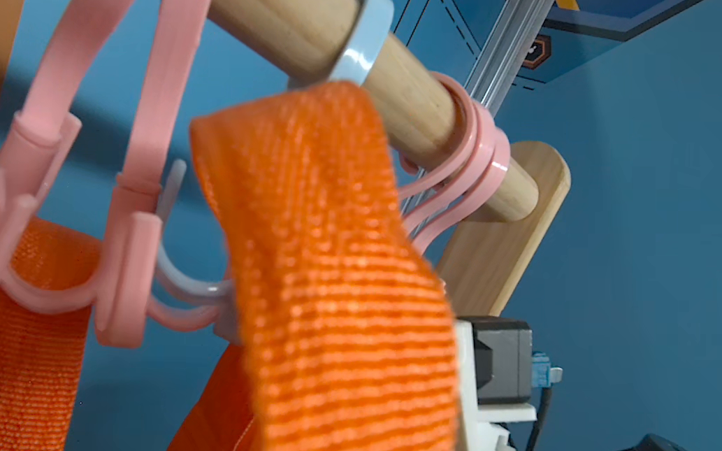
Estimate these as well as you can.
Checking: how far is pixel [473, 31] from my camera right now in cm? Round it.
70 cm
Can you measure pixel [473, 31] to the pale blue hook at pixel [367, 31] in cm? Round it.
61 cm
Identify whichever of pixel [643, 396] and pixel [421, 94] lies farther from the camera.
pixel [643, 396]
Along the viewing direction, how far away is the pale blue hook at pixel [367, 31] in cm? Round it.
13 cm
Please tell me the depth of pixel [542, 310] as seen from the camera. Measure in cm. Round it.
68 cm
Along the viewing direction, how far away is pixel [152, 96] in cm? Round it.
10 cm
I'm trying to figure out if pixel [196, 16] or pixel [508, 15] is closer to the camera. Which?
pixel [196, 16]
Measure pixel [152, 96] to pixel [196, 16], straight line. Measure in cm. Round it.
2 cm
